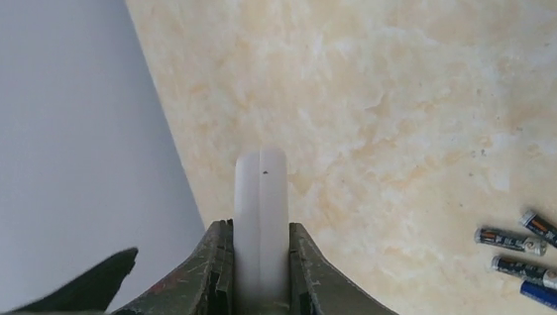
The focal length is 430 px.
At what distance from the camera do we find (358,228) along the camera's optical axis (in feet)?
1.309

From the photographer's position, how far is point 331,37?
1.131 feet

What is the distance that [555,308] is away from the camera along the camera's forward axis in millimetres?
256

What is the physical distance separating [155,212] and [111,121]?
17.3cm

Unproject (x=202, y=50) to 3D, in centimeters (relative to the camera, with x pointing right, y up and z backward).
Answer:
(-9.3, 13.1, -52.6)

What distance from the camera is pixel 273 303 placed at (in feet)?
0.370

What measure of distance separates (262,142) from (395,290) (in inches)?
8.34

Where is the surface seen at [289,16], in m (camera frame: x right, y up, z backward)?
(0.010, 0.123, -0.378)

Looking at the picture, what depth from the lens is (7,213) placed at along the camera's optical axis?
0.633 meters

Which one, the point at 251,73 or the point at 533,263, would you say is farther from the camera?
the point at 251,73

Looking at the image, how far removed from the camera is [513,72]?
24.1cm

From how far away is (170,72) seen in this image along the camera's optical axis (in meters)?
0.628

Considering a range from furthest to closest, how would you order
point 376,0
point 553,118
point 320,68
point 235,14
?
1. point 235,14
2. point 320,68
3. point 376,0
4. point 553,118

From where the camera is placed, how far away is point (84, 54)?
701 millimetres

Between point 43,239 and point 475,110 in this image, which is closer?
point 475,110

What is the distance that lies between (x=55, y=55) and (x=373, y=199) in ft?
1.870

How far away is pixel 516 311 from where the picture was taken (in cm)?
29.0

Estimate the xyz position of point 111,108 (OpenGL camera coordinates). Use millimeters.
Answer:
(-281, 82, -719)

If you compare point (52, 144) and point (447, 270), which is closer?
point (447, 270)

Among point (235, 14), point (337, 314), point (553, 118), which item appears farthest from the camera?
point (235, 14)

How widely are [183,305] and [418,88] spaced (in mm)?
257

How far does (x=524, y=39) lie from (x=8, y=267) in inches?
27.83
